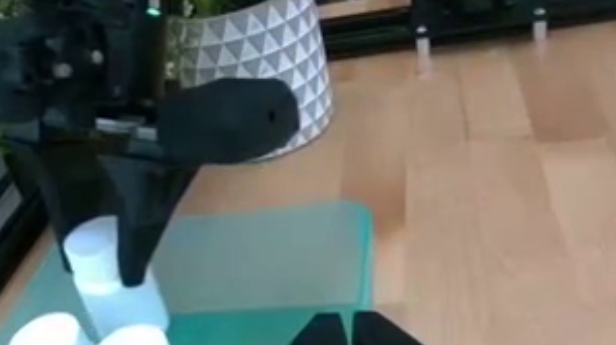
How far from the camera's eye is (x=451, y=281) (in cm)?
39.5

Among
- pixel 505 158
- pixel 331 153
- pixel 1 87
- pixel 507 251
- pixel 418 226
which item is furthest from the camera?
pixel 331 153

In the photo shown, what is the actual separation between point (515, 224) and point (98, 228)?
0.255 m

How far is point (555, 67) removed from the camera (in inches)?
23.60

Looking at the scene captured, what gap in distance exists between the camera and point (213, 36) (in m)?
0.495

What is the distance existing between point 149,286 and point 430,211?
19.8cm

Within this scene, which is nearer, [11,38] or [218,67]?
[11,38]

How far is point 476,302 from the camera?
377 mm

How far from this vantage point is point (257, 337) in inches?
15.05

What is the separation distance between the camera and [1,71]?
0.271 meters

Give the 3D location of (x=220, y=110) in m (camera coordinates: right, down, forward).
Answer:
(-0.040, -0.027, 0.300)

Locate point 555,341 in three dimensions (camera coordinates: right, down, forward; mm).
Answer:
(126, 87, 344)

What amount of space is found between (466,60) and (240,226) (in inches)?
13.87

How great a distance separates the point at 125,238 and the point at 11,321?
0.252 feet

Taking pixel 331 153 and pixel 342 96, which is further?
pixel 342 96

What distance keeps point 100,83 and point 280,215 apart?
0.123 metres

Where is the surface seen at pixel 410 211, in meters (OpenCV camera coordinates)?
(0.069, 0.028, 0.461)

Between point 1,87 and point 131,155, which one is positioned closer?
point 1,87

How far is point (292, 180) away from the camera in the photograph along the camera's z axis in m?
0.523

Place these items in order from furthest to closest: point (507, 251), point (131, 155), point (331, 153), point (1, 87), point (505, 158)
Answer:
point (331, 153)
point (505, 158)
point (507, 251)
point (131, 155)
point (1, 87)

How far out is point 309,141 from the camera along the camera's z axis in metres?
0.565

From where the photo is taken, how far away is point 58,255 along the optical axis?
38.2cm

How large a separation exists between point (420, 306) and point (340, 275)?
49mm
